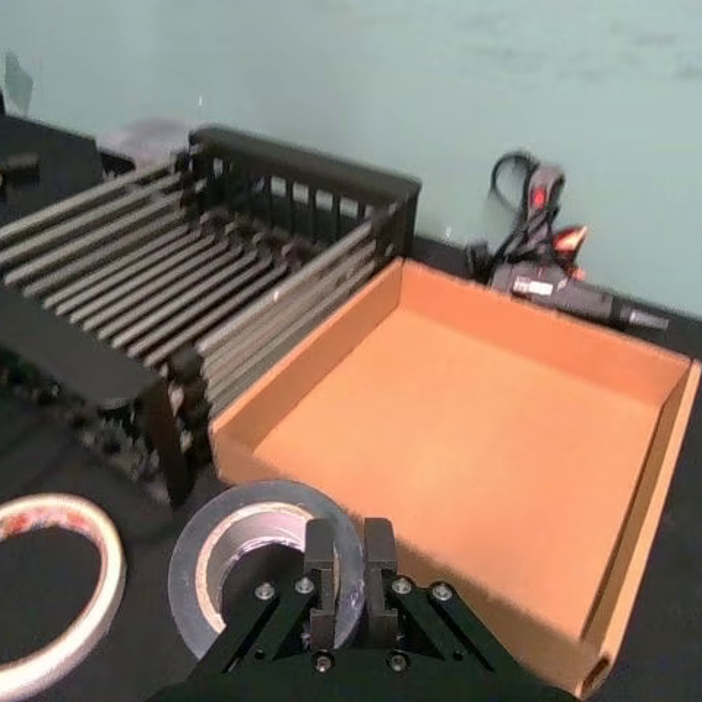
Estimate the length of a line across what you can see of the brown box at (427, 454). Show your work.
Physical span ≈ 20.4 cm
Opposite edges: (246, 392), (653, 533)
Span in the image = sqrt((653 - 246)^2 + (533 - 392)^2) = 431 px
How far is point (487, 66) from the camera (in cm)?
41.8
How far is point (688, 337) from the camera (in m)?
0.414
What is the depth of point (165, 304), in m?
0.431
